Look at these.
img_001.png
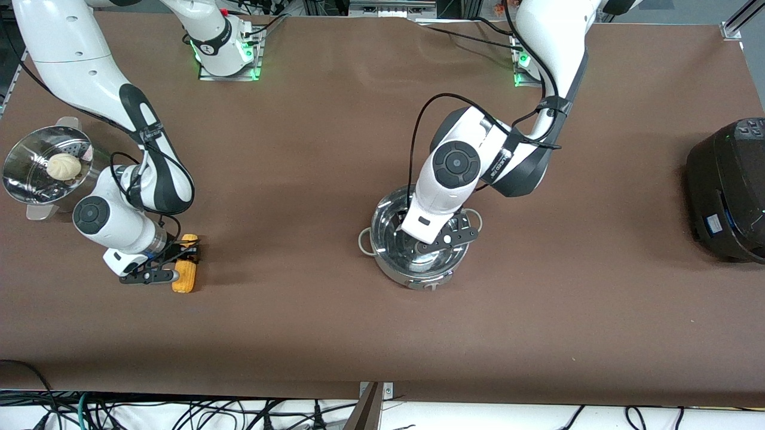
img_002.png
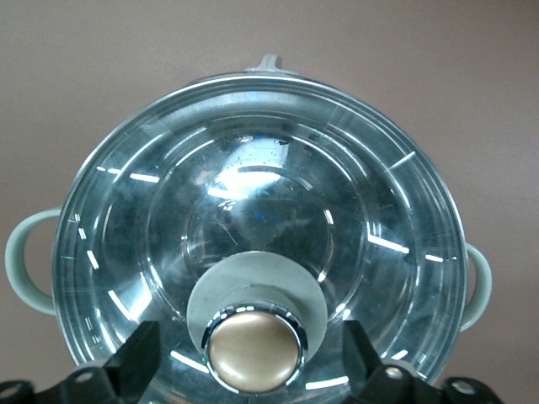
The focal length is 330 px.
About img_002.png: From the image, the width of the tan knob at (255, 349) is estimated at 0.038 meters.
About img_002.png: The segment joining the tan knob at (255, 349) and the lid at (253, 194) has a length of 0.095 meters.
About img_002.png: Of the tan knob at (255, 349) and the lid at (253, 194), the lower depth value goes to the tan knob.
